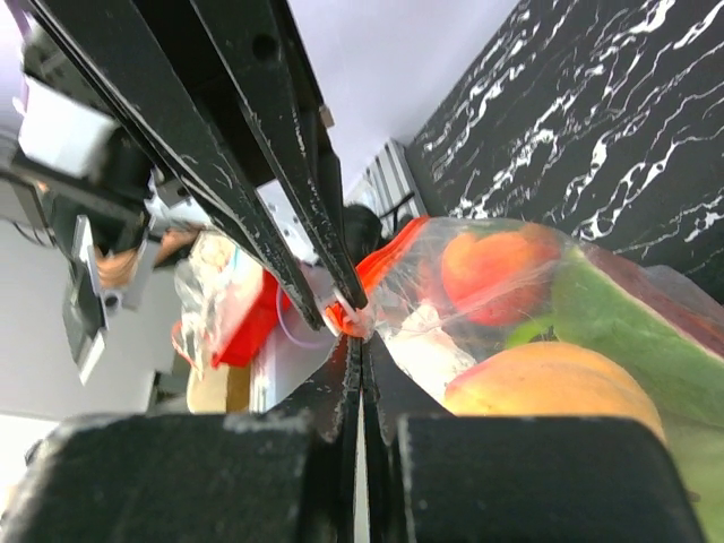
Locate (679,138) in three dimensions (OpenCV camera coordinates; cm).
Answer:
(25.6, -11.3, 35.8)

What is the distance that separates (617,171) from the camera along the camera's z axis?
396 mm

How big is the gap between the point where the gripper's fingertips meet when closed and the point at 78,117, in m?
0.292

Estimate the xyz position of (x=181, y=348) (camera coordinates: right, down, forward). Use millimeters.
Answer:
(-455, 179, 1086)

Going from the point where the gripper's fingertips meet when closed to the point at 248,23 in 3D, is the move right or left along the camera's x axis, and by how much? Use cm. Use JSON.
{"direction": "left", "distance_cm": 3.2}

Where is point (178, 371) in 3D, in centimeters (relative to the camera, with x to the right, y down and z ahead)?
(-99.0, 50.1, 231.7)

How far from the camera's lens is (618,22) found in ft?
1.478

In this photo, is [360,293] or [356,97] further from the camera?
[356,97]

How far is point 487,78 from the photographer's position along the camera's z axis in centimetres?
61.4

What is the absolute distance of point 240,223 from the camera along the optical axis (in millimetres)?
135

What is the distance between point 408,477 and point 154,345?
2531 mm

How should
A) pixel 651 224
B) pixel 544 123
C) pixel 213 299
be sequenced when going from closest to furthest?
1. pixel 651 224
2. pixel 544 123
3. pixel 213 299

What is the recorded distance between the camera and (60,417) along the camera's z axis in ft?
6.113

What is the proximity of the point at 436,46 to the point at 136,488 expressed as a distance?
0.781 m

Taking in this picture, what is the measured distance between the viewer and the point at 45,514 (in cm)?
3.0

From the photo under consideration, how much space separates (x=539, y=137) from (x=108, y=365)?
2217mm

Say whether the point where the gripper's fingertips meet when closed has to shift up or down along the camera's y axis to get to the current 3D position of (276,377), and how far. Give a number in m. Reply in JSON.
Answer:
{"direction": "down", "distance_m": 0.182}

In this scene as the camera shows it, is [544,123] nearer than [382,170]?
Yes

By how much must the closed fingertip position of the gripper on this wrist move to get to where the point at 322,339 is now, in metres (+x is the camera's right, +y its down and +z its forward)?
(-0.074, 0.091, 0.618)

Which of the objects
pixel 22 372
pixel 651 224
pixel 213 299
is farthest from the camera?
pixel 22 372

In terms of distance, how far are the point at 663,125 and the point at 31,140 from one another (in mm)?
532

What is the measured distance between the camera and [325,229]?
0.137 m

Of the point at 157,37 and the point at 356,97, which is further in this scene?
the point at 356,97

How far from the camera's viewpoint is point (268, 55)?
5.13 inches

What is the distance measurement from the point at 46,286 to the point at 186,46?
7.352 feet

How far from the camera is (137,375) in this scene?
2.183 m

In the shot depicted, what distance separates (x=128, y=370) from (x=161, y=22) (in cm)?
237.1
